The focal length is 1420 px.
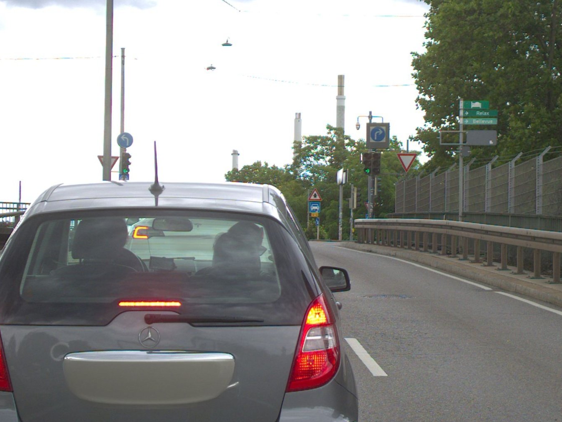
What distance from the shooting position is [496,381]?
11784 mm

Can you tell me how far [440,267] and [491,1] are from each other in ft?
35.7

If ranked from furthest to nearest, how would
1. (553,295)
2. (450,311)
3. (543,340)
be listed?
(553,295) > (450,311) > (543,340)

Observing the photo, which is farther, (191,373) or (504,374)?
(504,374)

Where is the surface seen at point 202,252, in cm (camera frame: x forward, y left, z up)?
(580, 32, -17)

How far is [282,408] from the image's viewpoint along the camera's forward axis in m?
5.75

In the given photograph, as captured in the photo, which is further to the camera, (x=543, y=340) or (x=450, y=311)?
(x=450, y=311)

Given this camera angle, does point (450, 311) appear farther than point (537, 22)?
No

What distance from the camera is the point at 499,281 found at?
24.6 m

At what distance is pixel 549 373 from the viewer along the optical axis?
40.7 feet

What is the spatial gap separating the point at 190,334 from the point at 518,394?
5.84 m

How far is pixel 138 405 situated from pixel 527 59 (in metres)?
33.3

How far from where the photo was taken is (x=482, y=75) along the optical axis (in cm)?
4308

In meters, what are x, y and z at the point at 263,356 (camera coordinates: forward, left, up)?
(5.74, 0.07, -0.58)

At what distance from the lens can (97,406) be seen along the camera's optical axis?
572 centimetres

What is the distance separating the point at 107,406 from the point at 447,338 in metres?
9.80

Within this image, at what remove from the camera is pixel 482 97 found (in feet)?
133

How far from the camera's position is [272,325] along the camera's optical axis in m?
5.77

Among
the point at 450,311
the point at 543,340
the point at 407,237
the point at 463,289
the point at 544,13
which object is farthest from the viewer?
the point at 407,237

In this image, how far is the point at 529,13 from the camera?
113 feet

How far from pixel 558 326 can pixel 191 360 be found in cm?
1159

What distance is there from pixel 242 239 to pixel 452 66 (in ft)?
122

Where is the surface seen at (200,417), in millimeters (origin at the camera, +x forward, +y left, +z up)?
(5713, 325, -822)
